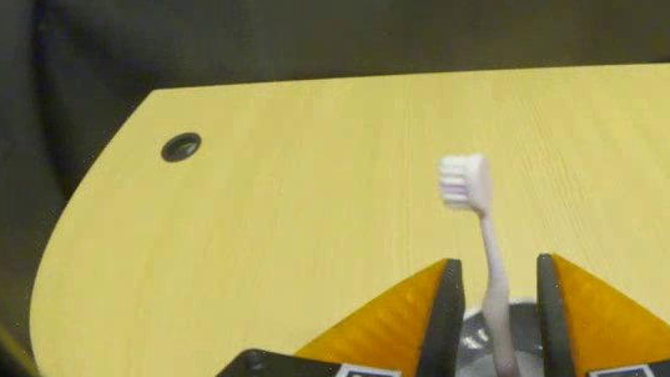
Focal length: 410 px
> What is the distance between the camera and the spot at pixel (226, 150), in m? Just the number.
0.472
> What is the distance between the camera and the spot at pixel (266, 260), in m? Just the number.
0.341
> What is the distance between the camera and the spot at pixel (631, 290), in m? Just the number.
0.228
